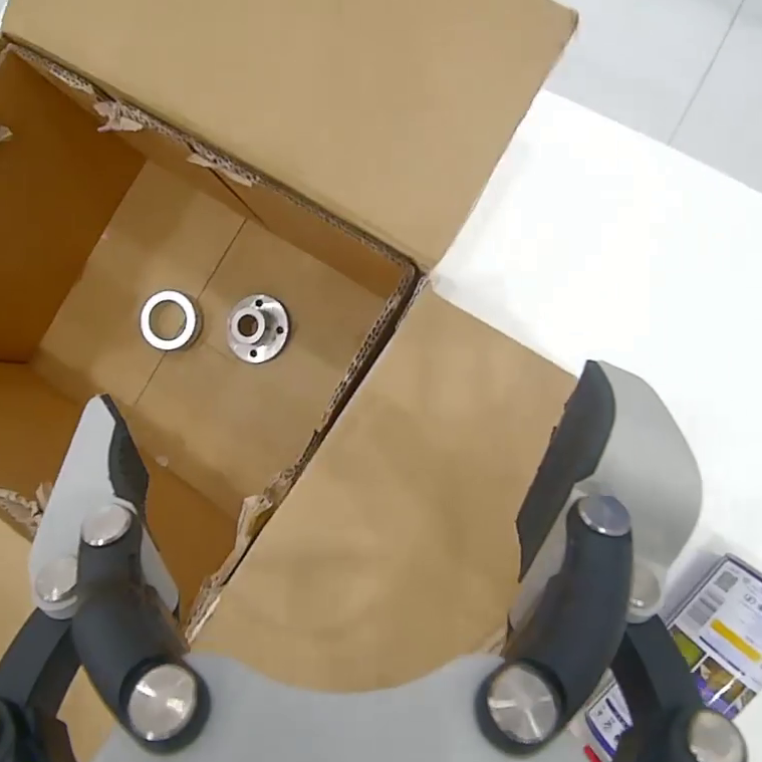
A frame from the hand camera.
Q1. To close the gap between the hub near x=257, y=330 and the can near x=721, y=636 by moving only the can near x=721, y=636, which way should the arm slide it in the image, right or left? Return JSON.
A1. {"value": "left"}

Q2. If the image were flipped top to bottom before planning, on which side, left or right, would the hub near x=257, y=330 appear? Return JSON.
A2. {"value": "left"}

